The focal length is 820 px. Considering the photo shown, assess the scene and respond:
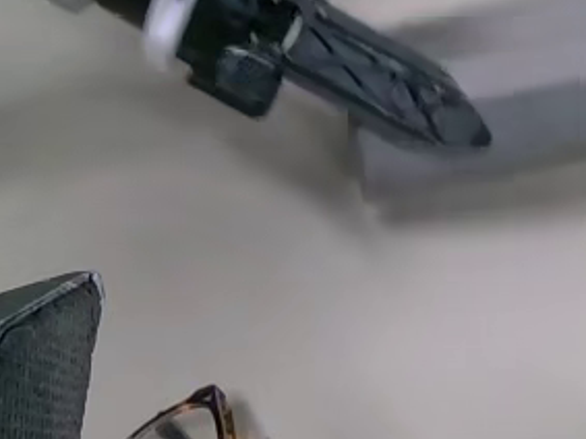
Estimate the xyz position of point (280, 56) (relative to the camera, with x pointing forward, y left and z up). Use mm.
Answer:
(261, 4, 51)

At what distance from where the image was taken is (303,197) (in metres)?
0.340

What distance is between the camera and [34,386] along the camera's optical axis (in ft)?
0.259

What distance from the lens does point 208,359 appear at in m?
0.275

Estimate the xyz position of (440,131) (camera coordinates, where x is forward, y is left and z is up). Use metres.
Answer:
(0.279, -0.050, 0.030)

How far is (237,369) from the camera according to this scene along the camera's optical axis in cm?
27.2

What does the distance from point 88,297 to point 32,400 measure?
20 millimetres

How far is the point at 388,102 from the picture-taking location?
27.2 cm

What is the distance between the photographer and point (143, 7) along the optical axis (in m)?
0.264

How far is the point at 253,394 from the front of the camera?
0.265 m

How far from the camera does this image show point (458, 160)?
29.7 centimetres

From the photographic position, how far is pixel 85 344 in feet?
0.312

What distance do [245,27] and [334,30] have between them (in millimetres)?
29

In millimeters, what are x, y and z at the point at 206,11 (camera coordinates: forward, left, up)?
(255, 27, 64)
